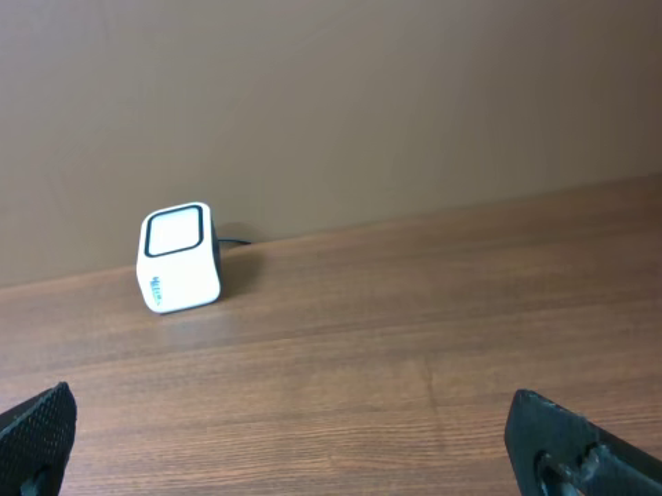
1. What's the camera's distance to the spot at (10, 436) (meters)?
I'd estimate 0.069m.
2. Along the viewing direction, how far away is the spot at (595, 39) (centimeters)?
It's about 54.7cm away.
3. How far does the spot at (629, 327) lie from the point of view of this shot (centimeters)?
It's about 37.2cm away.
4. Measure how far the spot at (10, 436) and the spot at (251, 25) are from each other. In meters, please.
~0.538m
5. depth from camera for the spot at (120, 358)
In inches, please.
Somewhere near 17.3in.
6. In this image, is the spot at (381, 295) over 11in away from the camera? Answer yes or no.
Yes.
